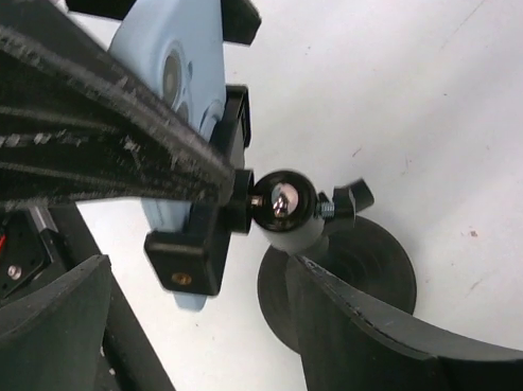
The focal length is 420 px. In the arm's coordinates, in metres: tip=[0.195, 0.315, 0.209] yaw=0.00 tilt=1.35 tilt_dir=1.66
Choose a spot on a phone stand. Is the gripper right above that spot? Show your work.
Phone stand: pixel (378, 263)
Going straight down, the gripper lands at: (197, 264)
Error right in the picture ≈ 0.063 m
Error up in the picture ≈ 0.048 m
Picture right, in the arm's axes = (cos(yaw), sin(yaw)) = (cos(0.00), sin(0.00)) = (1.000, 0.000)
Picture up, in the arm's axes = (-sin(yaw), cos(yaw)) = (0.000, 1.000)
Move = error right × picture right + error up × picture up = 0.063 × (1.000, 0.000) + 0.048 × (0.000, 1.000) = (0.063, 0.048) m
Goal = tip + move = (0.195, 0.315) + (0.063, 0.048) = (0.258, 0.363) m
Distance to move = √(0.063² + 0.048²) = 0.079 m
Lined up (within 0.02 m)? 0.079 ≥ 0.02, so no
